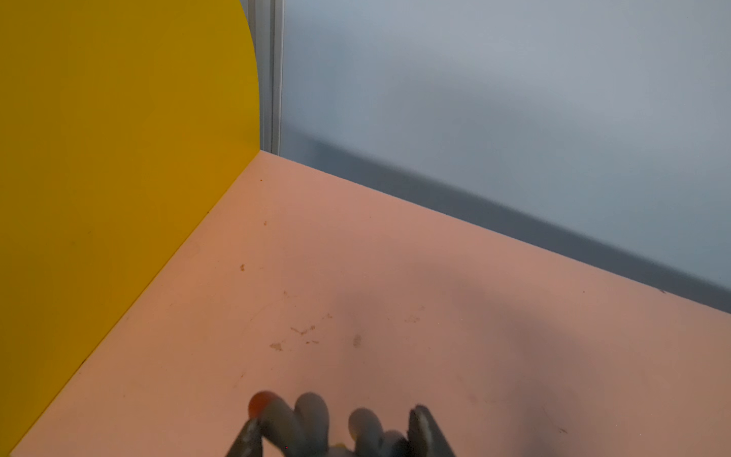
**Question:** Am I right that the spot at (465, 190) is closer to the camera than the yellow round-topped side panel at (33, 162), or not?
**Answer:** no

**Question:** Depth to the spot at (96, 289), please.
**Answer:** 5.0 inches

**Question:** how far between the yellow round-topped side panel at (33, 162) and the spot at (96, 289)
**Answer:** 2.3 inches

